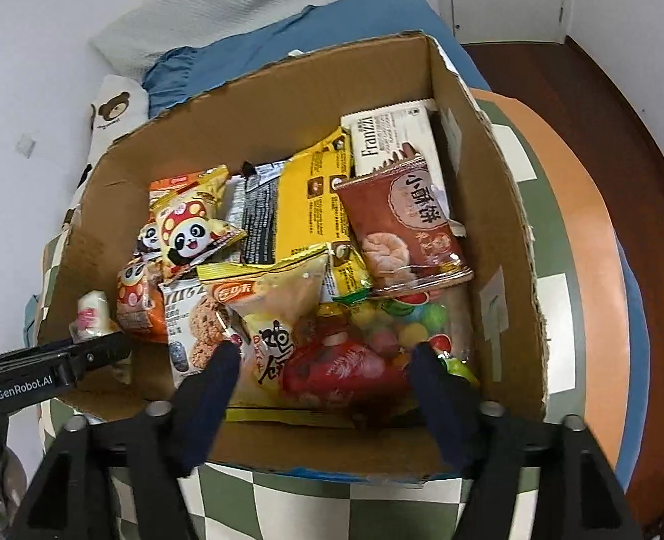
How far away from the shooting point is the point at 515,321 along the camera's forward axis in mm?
113

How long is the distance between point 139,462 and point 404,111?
0.251 meters

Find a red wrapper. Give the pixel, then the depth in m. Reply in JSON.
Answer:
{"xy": [341, 369], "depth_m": 0.149}

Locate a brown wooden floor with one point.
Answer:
(652, 176)

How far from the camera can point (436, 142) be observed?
21.0 cm

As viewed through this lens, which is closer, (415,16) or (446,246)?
(446,246)

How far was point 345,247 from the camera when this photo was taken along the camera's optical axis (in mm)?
201

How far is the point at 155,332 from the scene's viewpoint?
9.20 inches

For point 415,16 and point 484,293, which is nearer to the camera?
point 484,293

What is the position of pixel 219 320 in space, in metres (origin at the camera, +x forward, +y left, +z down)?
(0.217, 0.083, 0.038)

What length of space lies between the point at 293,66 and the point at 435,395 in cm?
22.9

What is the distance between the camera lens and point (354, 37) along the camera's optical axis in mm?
863

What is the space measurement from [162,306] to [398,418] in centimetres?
21.1

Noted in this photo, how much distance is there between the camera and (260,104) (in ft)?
0.743

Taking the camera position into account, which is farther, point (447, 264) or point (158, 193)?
point (158, 193)

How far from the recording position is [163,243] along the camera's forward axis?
0.231 metres

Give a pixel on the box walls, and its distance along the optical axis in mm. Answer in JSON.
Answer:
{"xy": [502, 226], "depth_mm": 125}

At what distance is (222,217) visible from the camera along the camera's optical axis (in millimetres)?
284

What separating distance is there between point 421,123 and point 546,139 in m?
0.122

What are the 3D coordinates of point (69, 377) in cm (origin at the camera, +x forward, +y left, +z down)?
(11.3, 14.0, 5.9)
